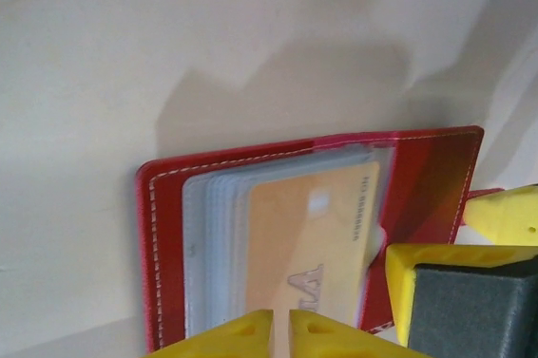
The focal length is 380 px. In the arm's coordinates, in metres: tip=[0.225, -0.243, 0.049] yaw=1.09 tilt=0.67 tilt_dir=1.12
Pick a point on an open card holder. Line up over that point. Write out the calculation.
Open card holder: at (427, 180)
Where the gripper would land: (233, 284)
Error right in the image: about 0.103 m
Error up in the image: about 0.003 m
Image right, in the arm's axes = (cos(yaw), sin(yaw)) = (cos(1.09), sin(1.09)) = (0.462, 0.887)
Image up, in the arm's axes = (-sin(yaw), cos(yaw)) = (-0.887, 0.462)
Move = error right * image right + error up * image up = 0.103 * (0.462, 0.887) + 0.003 * (-0.887, 0.462) = (0.045, 0.093) m
Goal = tip + move = (0.225, -0.243) + (0.045, 0.093) = (0.270, -0.150) m
Length of the move = sqrt(0.045^2 + 0.093^2) = 0.103 m
Lined up to begin with (within 0.02 m)? 0.103 >= 0.02, so no
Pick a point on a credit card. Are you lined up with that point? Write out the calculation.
Credit card: at (303, 237)
Where the gripper would land: (233, 284)
Error right in the image: about 0.026 m
Error up in the image: about 0.006 m
Image right, in the arm's axes = (cos(yaw), sin(yaw)) = (cos(1.09), sin(1.09)) = (0.462, 0.887)
Image up, in the arm's axes = (-sin(yaw), cos(yaw)) = (-0.887, 0.462)
Move = error right * image right + error up * image up = 0.026 * (0.462, 0.887) + 0.006 * (-0.887, 0.462) = (0.007, 0.026) m
Goal = tip + move = (0.225, -0.243) + (0.007, 0.026) = (0.232, -0.217) m
Length of the move = sqrt(0.007^2 + 0.026^2) = 0.027 m
Lined up (within 0.02 m)? 0.027 >= 0.02, so no
